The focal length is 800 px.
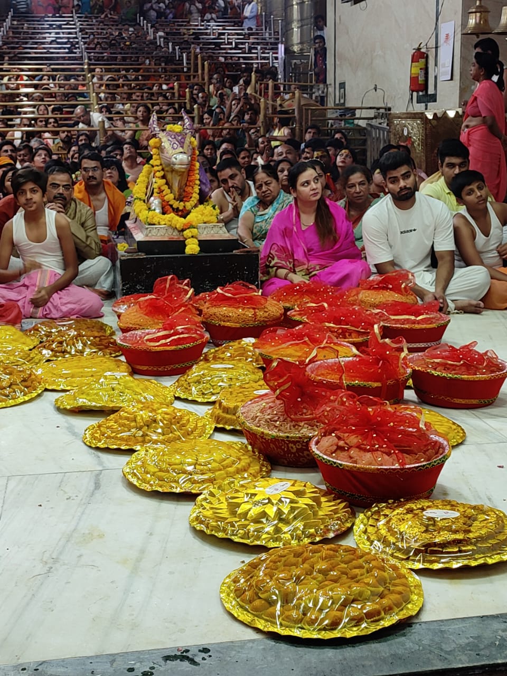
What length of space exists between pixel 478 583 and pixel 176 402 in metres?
1.57

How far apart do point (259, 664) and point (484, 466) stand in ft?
3.81

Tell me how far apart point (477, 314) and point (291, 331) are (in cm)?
172

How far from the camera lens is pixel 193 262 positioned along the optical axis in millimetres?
4676

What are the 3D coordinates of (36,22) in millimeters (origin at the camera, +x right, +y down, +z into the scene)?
(-5169, -7492, 19125)

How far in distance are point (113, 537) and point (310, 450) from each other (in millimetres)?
591

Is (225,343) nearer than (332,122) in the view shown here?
Yes

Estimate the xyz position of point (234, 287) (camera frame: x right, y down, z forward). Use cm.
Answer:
(-9, -25, 388)

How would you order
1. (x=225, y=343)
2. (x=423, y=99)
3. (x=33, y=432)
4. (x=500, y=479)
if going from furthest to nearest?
(x=423, y=99)
(x=225, y=343)
(x=33, y=432)
(x=500, y=479)

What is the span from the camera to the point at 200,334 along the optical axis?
3369 millimetres

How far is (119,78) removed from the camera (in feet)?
50.1

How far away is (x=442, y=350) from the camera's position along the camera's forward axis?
300cm

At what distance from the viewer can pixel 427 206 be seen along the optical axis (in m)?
4.45

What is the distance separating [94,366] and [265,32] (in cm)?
1663

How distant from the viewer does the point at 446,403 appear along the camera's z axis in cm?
293

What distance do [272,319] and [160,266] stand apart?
1.18m

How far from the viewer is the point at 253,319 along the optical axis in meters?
3.66

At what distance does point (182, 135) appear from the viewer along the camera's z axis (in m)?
4.81

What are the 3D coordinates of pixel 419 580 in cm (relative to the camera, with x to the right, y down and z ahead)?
(36, 52, 173)

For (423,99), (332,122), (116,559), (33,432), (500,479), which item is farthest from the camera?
(332,122)

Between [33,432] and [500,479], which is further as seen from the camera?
[33,432]

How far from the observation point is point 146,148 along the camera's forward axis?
34.1ft

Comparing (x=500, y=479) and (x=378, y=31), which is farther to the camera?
(x=378, y=31)
